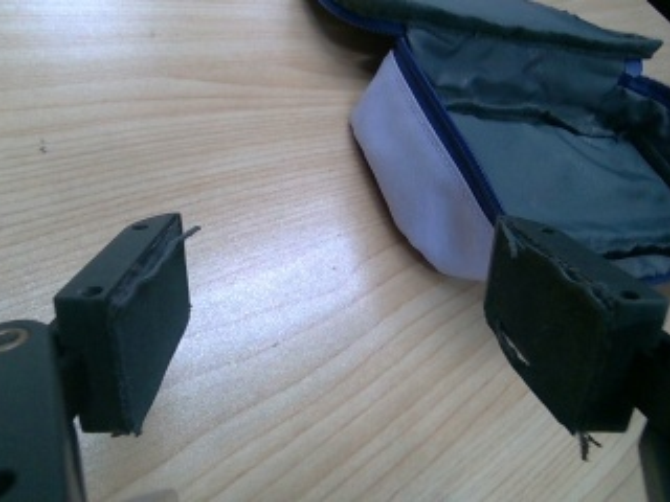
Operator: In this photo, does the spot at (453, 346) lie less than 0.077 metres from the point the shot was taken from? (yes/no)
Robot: no
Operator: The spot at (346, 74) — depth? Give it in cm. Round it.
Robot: 24 centimetres
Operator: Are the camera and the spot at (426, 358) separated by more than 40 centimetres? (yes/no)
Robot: no
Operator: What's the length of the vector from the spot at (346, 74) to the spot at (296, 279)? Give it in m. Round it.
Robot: 0.13 metres
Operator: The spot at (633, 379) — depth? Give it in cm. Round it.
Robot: 7 centimetres
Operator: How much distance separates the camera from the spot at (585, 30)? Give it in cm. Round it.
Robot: 28 centimetres
